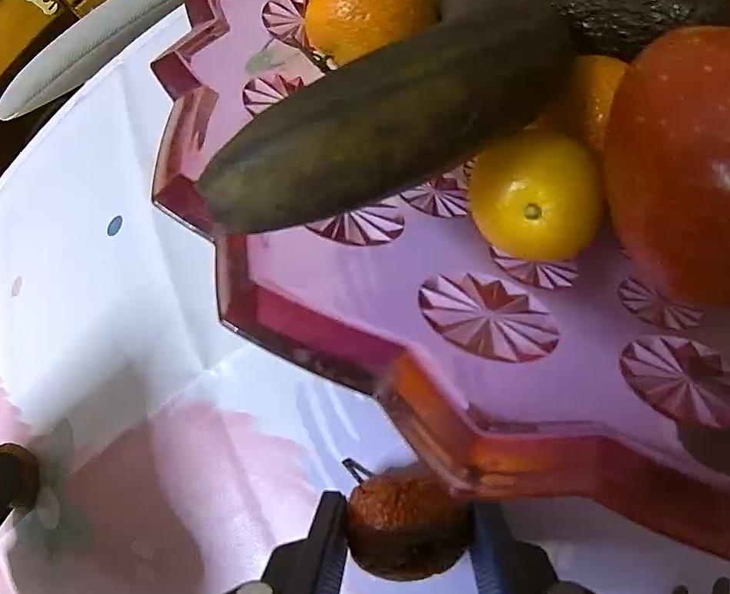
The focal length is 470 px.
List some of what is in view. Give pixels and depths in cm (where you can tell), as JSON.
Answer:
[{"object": "dark long fruit", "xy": [383, 114], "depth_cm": 6.5}, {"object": "yellow citrus", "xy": [534, 204], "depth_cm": 8.7}, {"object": "pink glass plate", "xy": [559, 460]}, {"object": "stem", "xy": [356, 471]}]

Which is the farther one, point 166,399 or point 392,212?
point 166,399

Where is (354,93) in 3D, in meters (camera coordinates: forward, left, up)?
(0.065, 0.002, 0.030)

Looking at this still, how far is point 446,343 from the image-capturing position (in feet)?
0.243

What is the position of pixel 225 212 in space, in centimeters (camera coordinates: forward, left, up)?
(7.3, 2.2, 1.4)

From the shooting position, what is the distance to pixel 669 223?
0.065 m

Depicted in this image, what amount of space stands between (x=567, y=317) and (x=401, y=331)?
0.038 meters

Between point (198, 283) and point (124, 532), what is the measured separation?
10.0cm

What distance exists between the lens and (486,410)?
0.199ft

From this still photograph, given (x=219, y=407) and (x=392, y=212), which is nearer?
(x=392, y=212)

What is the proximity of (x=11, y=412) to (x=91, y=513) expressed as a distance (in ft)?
0.284

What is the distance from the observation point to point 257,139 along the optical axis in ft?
0.221

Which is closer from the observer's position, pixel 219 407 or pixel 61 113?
pixel 219 407

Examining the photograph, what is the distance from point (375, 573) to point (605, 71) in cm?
13.7

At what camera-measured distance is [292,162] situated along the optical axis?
0.066 m

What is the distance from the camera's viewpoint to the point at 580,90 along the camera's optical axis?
9.3cm

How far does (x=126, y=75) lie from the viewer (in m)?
0.247

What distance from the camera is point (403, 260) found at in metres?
0.094
